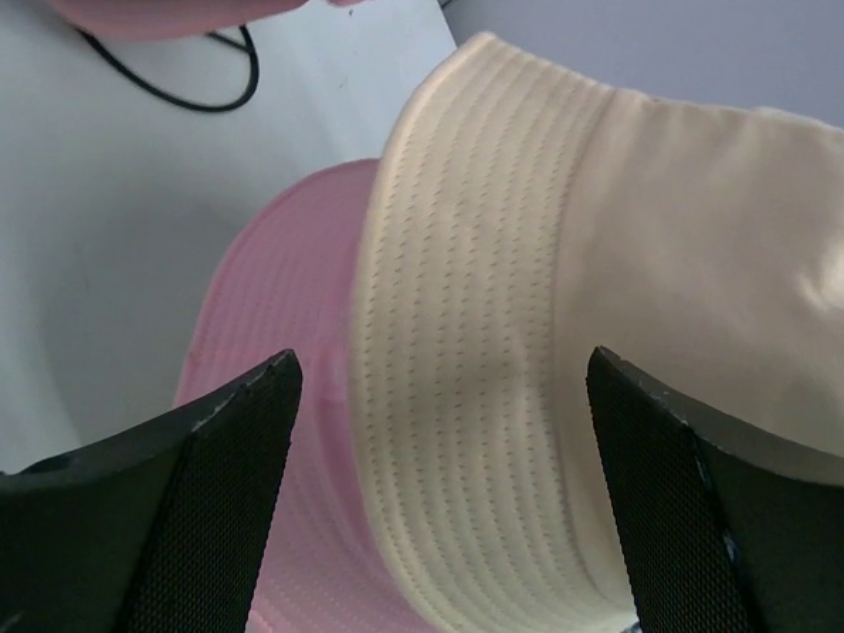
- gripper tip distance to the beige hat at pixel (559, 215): 2.4 in
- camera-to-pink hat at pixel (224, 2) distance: 11.3 in
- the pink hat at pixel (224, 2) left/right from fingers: left by 4.3 in
